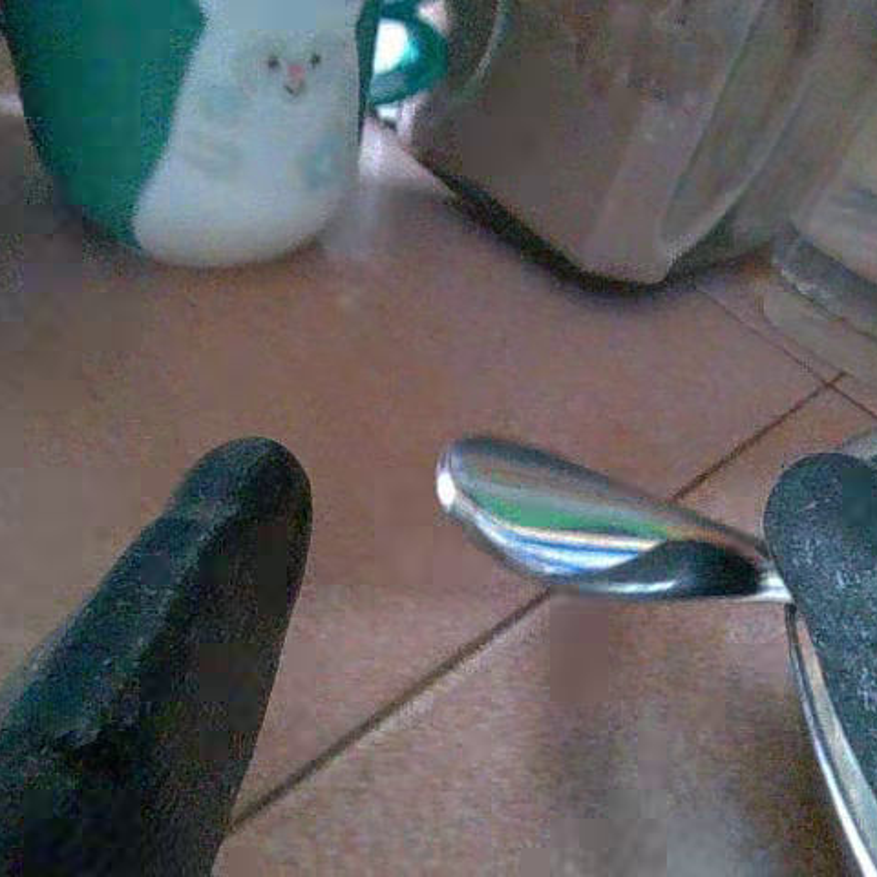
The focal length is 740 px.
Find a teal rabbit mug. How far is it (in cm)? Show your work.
Pixel: (192, 123)
Opposite edges: (31, 133), (357, 133)
Span in pixels = 357 − 31 = 326 px
Physical span ≈ 7.1 cm
Distance = focal length × physical span / span in pixels = 740 × 7.1 / 326 = 16.1 cm
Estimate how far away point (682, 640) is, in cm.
14.4
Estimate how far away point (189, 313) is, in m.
0.176
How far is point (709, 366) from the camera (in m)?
0.217
